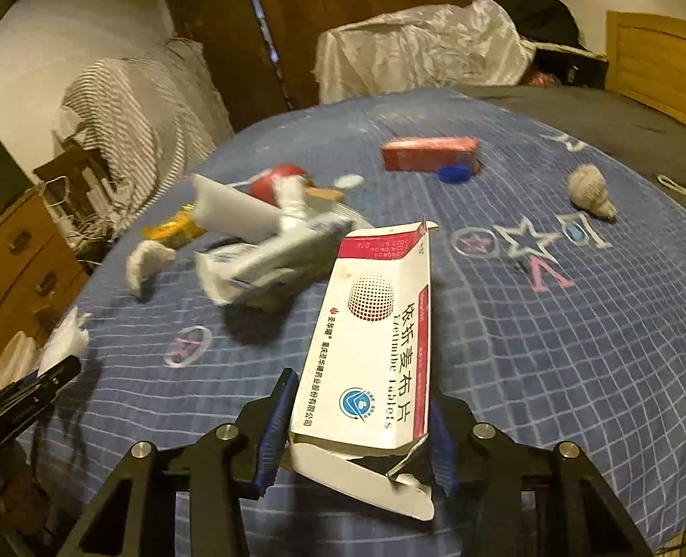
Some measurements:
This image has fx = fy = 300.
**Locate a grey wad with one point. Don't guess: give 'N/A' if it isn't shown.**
x=589, y=191

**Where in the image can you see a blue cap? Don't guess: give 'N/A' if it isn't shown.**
x=454, y=175

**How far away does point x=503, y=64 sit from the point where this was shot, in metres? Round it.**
1.05 m.

